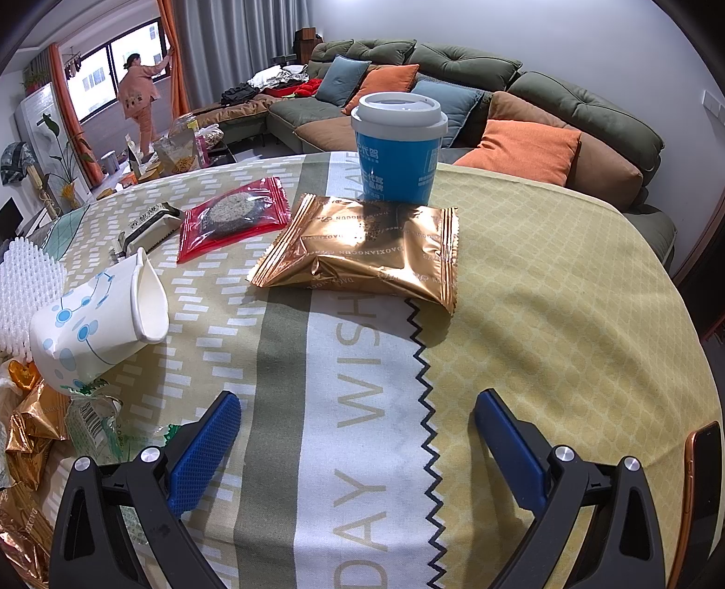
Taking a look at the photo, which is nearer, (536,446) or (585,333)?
(536,446)

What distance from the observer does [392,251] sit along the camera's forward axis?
0.469 feet

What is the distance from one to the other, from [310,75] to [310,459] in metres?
2.90

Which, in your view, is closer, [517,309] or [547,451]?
[547,451]

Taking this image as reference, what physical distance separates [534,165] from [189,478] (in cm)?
100.1

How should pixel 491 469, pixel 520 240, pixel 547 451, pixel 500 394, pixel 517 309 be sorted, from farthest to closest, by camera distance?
pixel 520 240 > pixel 517 309 > pixel 500 394 > pixel 491 469 > pixel 547 451

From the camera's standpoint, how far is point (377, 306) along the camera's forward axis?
13.8 centimetres

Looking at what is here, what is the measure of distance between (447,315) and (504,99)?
4.040ft

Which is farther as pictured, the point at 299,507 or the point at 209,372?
the point at 209,372

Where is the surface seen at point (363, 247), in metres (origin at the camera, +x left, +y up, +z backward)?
(0.000, 0.024, -0.145)

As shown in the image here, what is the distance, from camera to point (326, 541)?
70mm

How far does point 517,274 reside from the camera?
15.1 centimetres

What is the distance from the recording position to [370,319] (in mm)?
133

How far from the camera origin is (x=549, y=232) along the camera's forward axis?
18.2cm

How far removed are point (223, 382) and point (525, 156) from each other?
995 millimetres

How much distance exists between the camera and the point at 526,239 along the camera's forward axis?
6.84 inches

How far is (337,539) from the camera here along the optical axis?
7.0cm

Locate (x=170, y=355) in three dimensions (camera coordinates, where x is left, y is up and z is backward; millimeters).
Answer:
(97, -29, -118)

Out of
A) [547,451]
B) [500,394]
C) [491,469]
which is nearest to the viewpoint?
[547,451]

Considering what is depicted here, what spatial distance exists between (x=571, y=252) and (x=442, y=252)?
0.375 ft

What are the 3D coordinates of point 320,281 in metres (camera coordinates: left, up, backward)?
(0.021, 0.006, -0.139)

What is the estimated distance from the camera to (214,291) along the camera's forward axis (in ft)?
0.47

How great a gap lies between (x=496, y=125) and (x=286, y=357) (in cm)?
117.4
